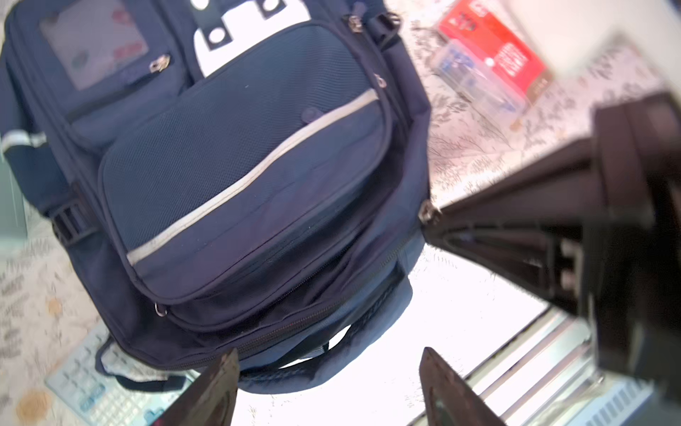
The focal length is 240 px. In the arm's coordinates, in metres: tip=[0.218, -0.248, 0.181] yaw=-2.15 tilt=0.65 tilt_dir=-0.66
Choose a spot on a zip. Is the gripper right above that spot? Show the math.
Zip: at (159, 64)
Going straight down, the gripper lands at: (322, 323)
Offset right in the picture ≈ -0.151 m
Offset up in the picture ≈ 0.213 m
Picture right, in the arm's axes = (cos(yaw), sin(yaw)) = (cos(-2.15), sin(-2.15)) = (-0.547, -0.837)
Picture up, in the arm's axes = (-sin(yaw), cos(yaw)) = (0.837, -0.547)
Move = offset right × picture right + offset up × picture up = -0.151 × (-0.547, -0.837) + 0.213 × (0.837, -0.547) = (0.261, 0.010) m
New position = tip + move = (0.218, -0.248) + (0.261, 0.010) = (0.479, -0.238) m
Length of the move = √(0.261² + 0.010²) = 0.261 m
Lined up (within 0.02 m)? 0.261 ≥ 0.02, so no
